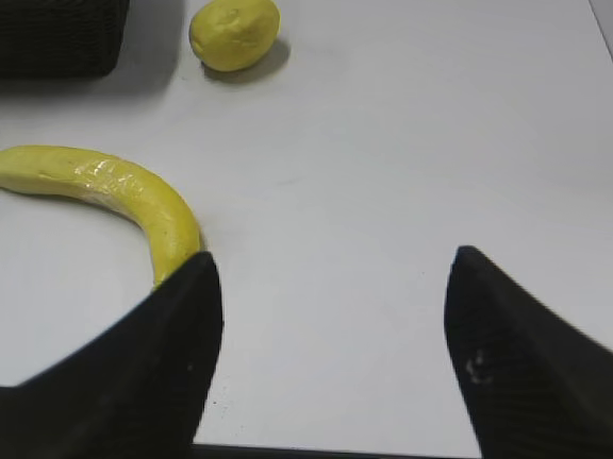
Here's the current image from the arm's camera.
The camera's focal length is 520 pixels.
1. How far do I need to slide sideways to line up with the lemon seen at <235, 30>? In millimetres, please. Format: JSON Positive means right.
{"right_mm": -84}
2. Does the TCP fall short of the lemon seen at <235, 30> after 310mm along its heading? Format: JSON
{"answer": true}
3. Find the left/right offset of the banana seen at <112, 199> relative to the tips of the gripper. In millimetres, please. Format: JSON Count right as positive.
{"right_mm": -157}
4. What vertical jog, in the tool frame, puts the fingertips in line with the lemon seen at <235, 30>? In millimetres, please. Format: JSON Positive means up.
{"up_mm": 5}
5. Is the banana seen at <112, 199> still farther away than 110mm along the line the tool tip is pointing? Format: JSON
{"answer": true}
